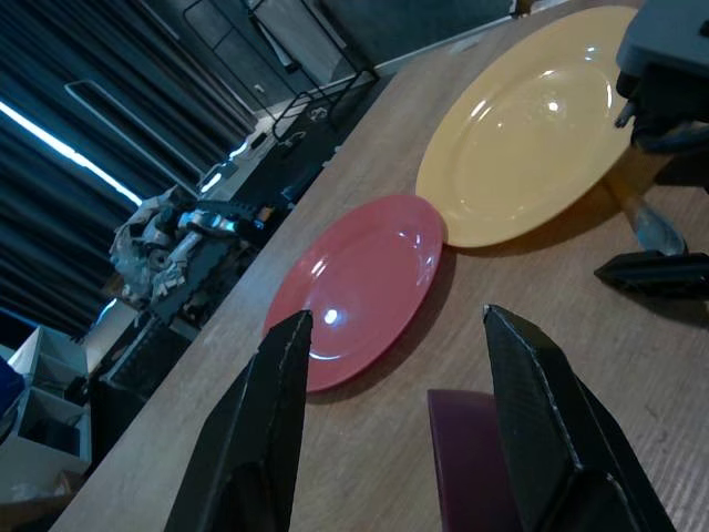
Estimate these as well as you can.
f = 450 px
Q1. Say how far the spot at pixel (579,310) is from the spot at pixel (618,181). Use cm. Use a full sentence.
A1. The spot at pixel (579,310) and the spot at pixel (618,181) sit about 9.5 centimeters from each other.

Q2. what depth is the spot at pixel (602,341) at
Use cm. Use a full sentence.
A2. In this image, the depth of the spot at pixel (602,341) is roughly 23.1 centimeters.

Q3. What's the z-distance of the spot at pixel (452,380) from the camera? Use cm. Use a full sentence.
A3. From the lens, the spot at pixel (452,380) is about 28.2 centimeters away.

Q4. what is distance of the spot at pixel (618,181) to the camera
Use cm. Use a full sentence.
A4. In this image, the depth of the spot at pixel (618,181) is roughly 28.6 centimeters.

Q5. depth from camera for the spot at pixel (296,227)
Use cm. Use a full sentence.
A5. In this image, the depth of the spot at pixel (296,227) is roughly 60.4 centimeters.

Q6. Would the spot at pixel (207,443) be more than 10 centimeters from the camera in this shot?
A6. No.

